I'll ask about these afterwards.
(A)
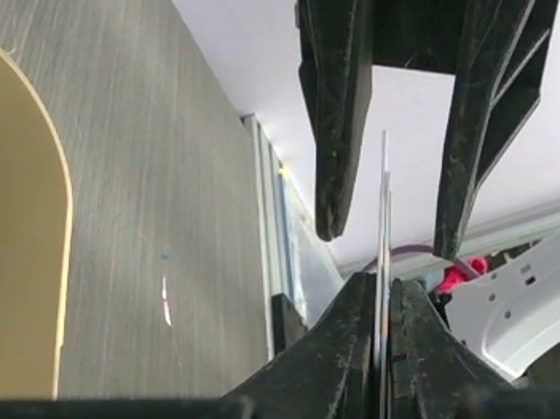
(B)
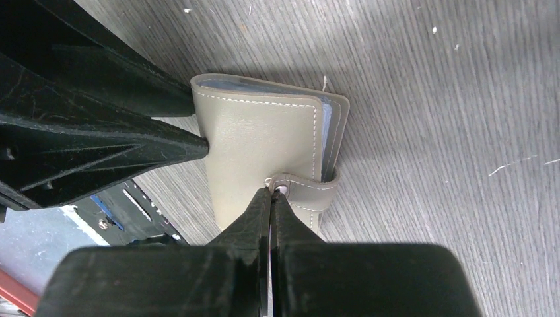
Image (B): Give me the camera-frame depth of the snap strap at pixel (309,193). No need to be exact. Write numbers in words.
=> fourteen centimetres
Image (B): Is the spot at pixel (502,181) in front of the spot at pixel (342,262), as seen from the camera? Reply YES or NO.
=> NO
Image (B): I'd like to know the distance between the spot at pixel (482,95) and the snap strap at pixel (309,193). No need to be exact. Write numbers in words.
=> nine centimetres
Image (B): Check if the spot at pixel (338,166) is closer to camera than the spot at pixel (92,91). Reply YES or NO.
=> NO
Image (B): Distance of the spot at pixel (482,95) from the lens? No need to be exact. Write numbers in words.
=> twelve centimetres
